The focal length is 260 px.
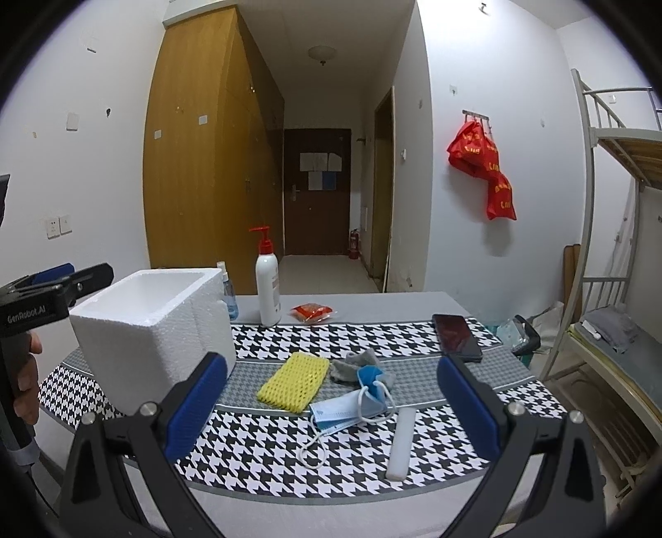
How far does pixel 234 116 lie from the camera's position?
1.46m

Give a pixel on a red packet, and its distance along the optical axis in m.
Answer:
[313,312], 0.523 m

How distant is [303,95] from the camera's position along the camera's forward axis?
3147 millimetres

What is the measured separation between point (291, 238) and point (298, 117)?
6.554 ft

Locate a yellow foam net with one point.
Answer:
(295, 383)

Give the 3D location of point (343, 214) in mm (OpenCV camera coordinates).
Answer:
(195, -1061, 3887)

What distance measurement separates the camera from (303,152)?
3.54 metres

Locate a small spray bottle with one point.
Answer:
(228,300)

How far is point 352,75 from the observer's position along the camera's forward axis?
2.38 metres

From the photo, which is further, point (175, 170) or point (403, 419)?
point (175, 170)

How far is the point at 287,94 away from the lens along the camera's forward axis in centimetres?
303.8

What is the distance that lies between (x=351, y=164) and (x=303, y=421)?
12.810 feet

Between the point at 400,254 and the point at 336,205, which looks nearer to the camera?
the point at 400,254

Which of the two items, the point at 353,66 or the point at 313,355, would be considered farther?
the point at 353,66

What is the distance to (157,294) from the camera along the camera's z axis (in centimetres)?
33.9

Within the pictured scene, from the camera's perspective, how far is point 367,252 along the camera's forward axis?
3276 mm

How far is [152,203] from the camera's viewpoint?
1338 millimetres

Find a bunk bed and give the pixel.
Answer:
(587, 227)

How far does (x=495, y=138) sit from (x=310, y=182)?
2.96m

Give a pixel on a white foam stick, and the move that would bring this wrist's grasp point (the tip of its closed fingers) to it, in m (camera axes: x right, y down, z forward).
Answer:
(400, 443), offset (0.078, 0.146, 0.108)

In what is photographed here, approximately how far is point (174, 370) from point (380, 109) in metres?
2.87

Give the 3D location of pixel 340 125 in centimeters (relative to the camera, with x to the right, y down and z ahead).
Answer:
(14.1, -243.0, 340.1)

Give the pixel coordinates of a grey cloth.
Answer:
[352, 366]
